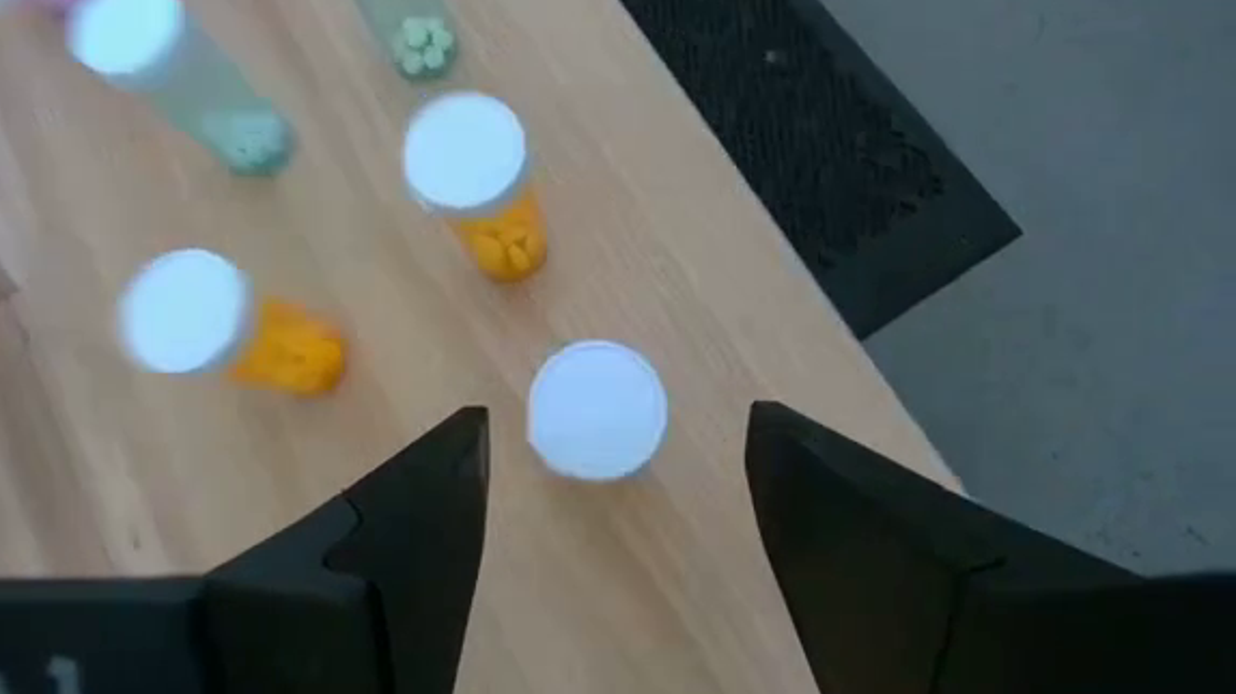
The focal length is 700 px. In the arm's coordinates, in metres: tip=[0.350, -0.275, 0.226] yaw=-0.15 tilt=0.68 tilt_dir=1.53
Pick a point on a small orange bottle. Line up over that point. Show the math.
Small orange bottle: at (597, 410)
Spot straight below the gripper: (623, 451)
Offset right in the image ≈ -0.005 m
Offset up in the image ≈ 0.007 m
Image right, in the arm's axes = (cos(yaw), sin(yaw)) = (cos(-0.15), sin(-0.15)) = (0.989, -0.149)
Image up, in the arm's axes = (-sin(yaw), cos(yaw)) = (0.149, 0.989)
Move = offset right × image right + offset up × image up = -0.005 × (0.989, -0.149) + 0.007 × (0.149, 0.989) = (-0.004, 0.008) m
Goal = tip + move = (0.350, -0.275) + (-0.004, 0.008) = (0.346, -0.267) m
Distance to move = √((-0.004)² + 0.008²) = 0.009 m
Lined up before moving (within 0.02 m)? 0.009 < 0.02, so yes
